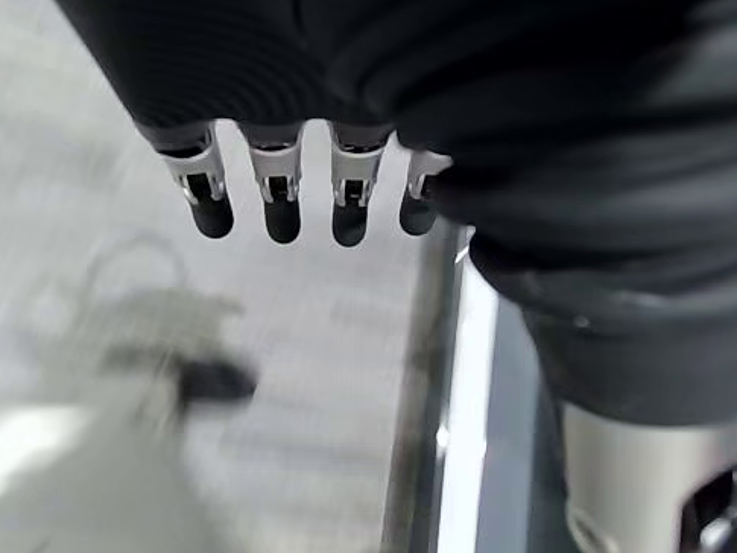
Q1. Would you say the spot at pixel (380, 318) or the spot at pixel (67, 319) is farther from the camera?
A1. The spot at pixel (380, 318) is further away.

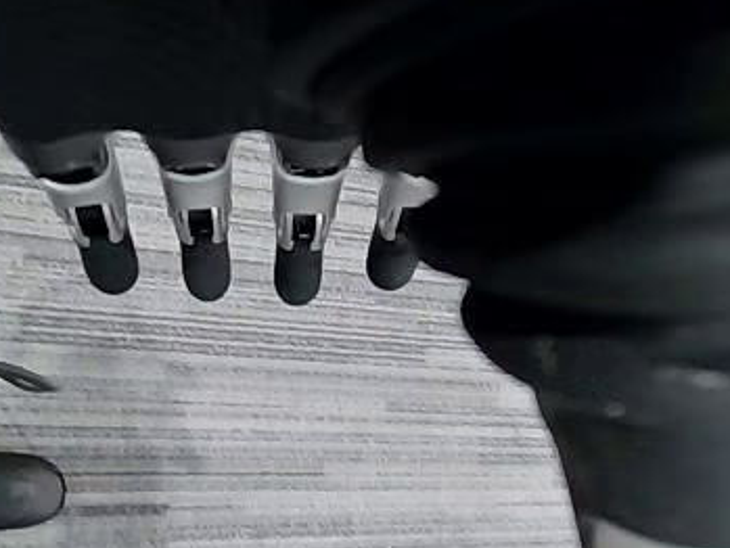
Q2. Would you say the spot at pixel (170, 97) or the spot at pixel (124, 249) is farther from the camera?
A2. The spot at pixel (124, 249) is further away.

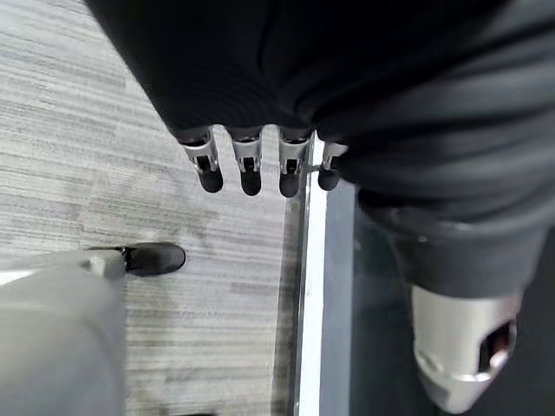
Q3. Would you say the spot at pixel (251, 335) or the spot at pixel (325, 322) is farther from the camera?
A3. The spot at pixel (251, 335) is further away.

